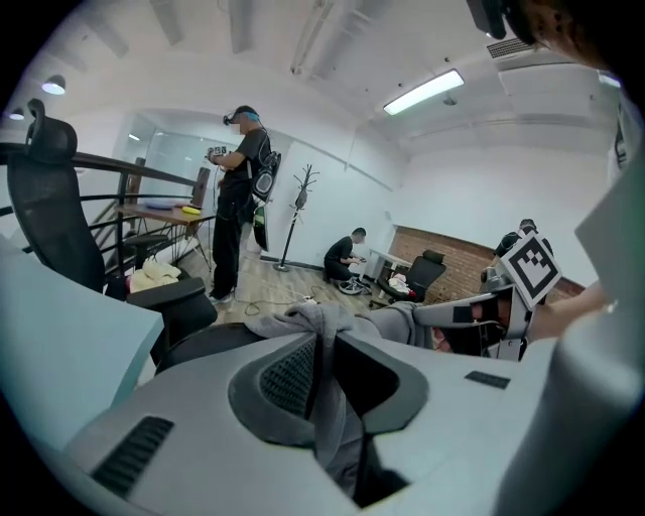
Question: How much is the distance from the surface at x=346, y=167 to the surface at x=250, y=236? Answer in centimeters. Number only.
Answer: 225

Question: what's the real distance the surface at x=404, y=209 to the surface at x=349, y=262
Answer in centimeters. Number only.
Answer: 178

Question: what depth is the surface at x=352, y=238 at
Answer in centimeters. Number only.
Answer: 252

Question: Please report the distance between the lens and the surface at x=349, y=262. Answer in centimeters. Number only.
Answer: 243

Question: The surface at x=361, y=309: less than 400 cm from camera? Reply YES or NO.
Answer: YES

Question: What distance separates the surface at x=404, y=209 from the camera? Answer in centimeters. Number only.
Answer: 292

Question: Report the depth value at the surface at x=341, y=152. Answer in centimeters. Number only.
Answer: 245

